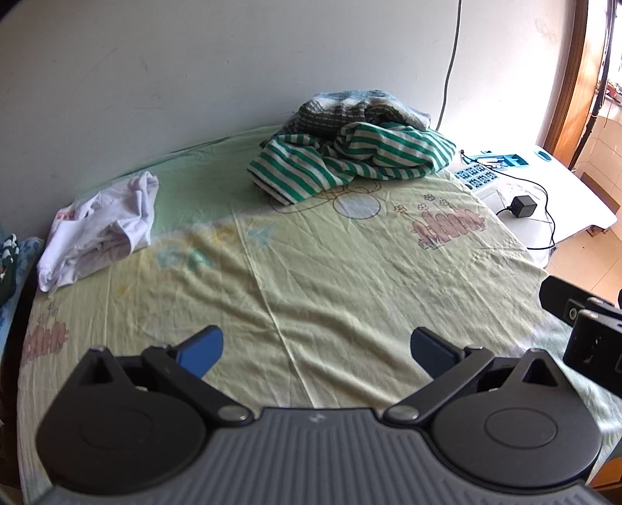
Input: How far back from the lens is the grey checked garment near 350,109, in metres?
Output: I'd say 0.425 metres.
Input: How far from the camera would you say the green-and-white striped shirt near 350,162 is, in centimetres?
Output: It's 42.1 centimetres away.
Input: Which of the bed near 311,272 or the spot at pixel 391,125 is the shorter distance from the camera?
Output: Pretty sure it's the bed near 311,272.
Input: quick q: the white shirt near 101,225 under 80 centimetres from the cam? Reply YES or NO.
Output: YES
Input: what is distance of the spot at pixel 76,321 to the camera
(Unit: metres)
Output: Close to 0.285 metres.
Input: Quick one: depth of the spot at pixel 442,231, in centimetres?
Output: The camera is 37.5 centimetres from the spot at pixel 442,231.
